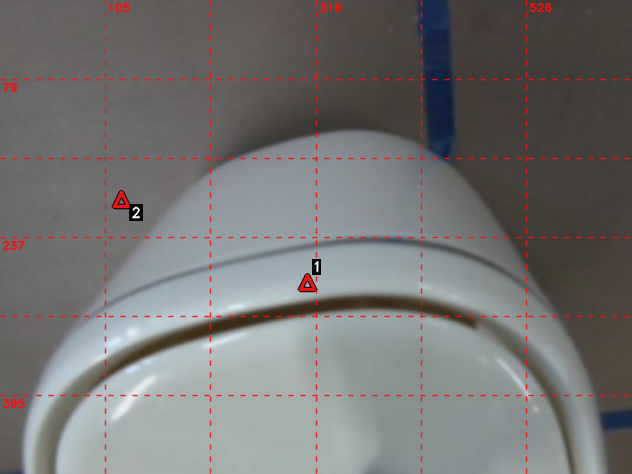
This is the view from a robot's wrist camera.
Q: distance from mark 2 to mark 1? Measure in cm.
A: 15.4
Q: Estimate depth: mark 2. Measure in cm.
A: 26.9
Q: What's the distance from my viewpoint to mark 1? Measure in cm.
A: 13.5
